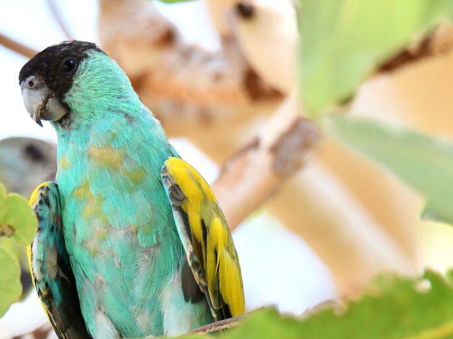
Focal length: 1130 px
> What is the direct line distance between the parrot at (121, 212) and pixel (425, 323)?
227 millimetres
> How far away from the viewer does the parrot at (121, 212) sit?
482 millimetres
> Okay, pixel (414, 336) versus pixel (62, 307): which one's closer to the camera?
Pixel (414, 336)
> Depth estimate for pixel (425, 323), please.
269 millimetres
